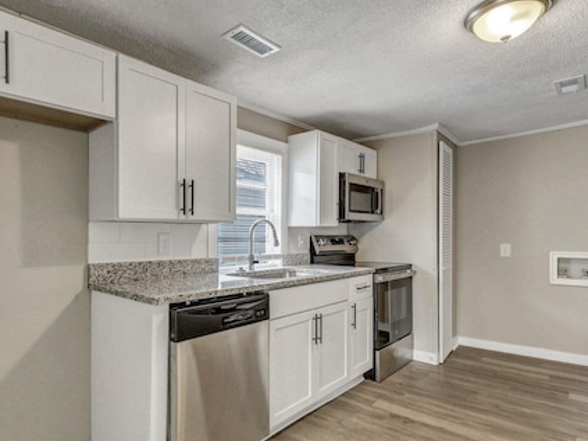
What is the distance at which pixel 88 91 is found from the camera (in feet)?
5.56

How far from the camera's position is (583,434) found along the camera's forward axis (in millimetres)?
2601

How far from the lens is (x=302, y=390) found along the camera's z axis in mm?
2483

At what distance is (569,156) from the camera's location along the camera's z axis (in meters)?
4.20

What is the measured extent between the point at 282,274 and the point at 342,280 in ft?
1.47

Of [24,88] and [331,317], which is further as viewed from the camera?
[331,317]

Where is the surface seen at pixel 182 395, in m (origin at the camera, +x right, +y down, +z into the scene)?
(-0.50, 0.78, 1.65)

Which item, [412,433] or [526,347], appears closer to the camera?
[412,433]

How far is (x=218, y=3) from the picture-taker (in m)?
1.77

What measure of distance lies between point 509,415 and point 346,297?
1.31 metres

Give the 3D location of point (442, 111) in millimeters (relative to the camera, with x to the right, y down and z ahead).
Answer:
(1224, -908, 3541)

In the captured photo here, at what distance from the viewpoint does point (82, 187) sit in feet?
6.46

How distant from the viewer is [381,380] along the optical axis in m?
3.35

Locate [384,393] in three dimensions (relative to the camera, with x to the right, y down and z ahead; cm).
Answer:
(68, 135, 311)

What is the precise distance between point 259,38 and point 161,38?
1.69ft

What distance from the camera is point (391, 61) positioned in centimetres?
249

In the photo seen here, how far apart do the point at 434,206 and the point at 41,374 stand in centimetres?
346

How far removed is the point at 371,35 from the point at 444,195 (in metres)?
2.33

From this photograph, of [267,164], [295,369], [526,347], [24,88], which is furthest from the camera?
[526,347]

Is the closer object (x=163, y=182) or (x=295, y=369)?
(x=163, y=182)

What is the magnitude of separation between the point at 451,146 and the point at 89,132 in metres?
3.75

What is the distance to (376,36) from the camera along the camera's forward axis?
2172 mm

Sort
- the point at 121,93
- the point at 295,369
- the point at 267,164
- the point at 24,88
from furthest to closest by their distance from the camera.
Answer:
the point at 267,164 > the point at 295,369 > the point at 121,93 > the point at 24,88
